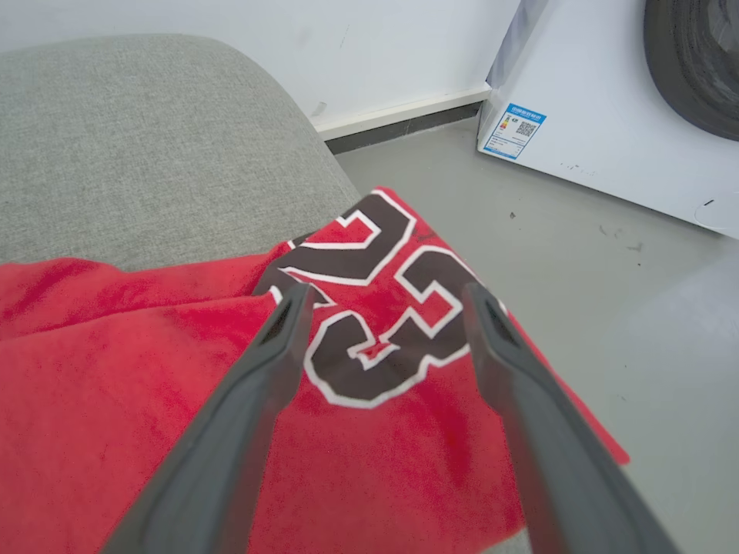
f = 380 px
> Compute the norm of the vector from the grey cushion @ 82,138 to the garment @ 44,399. In cm, please. Round it. Don't use digits.
fifteen centimetres
> Check: the garment @ 44,399 nearer than 20 centimetres to camera? Return a boolean.
true
> From the camera's point of view, is the grey cushion @ 82,138 or the floor @ 506,231 farther away?
the floor
> Depth to pixel 43,388, please. In cm, please. Round it. Don't use digits.
eleven centimetres
> I'd like the distance from the camera to pixel 4,97. In cm, please. Round it. Don't use digits.
twenty centimetres
> How far would I have to move to get from pixel 61,396 to the floor @ 506,231 in a straight line? In cm, please. Round it. Don't use digits.
seventy-one centimetres
> Please compute the straight-line distance between pixel 527,128 and pixel 4,97. In cm, please. Round it. Don't use digits.
seventy-five centimetres
> Checking: how far is pixel 61,396 from my camera right now? In cm, please. Round it. Don't use digits.
eleven centimetres
